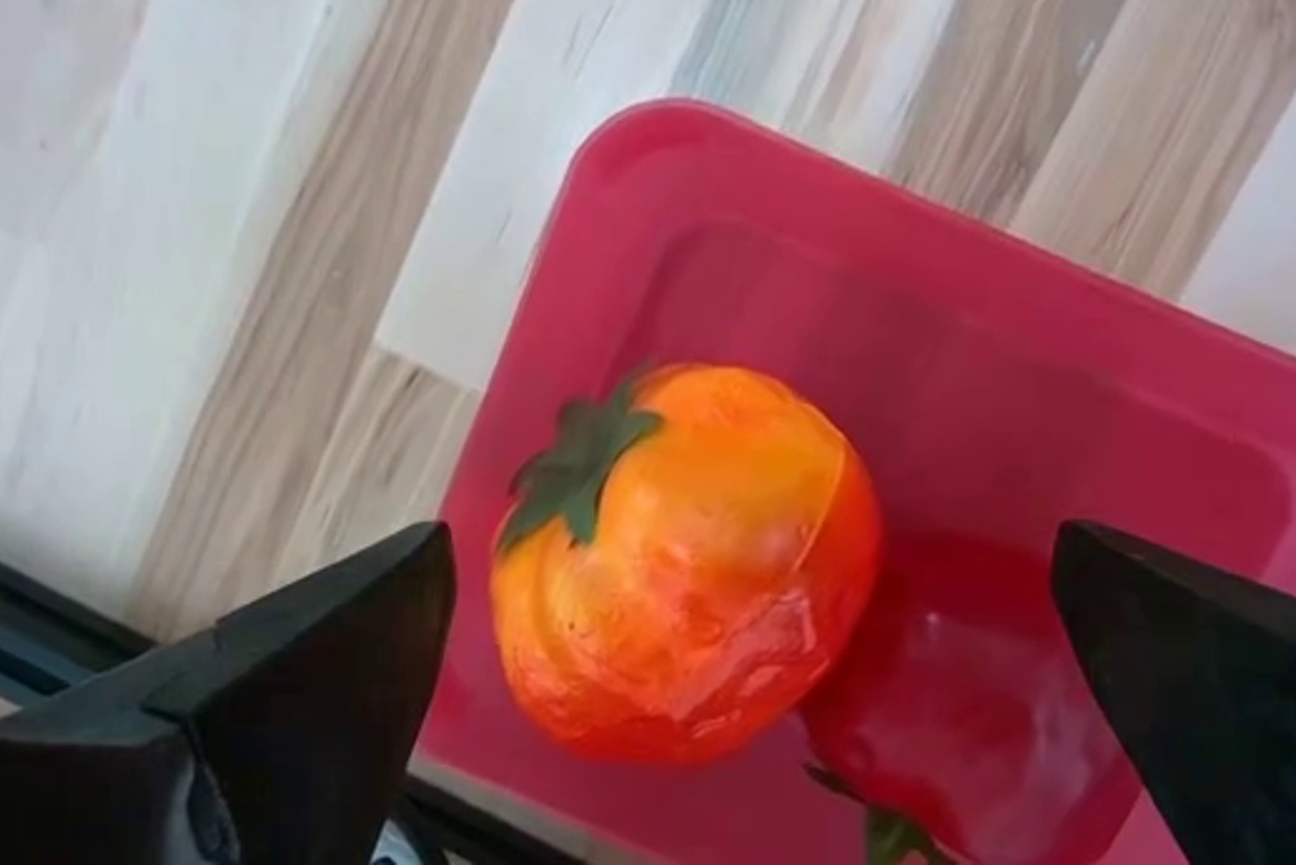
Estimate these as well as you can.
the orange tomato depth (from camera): 5 in
